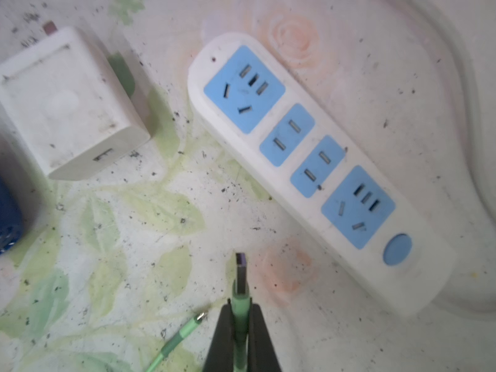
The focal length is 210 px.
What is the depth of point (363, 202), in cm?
12.5
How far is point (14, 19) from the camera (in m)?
0.14
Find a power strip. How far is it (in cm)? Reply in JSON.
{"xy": [313, 161], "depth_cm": 12.4}
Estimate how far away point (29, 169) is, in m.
0.14
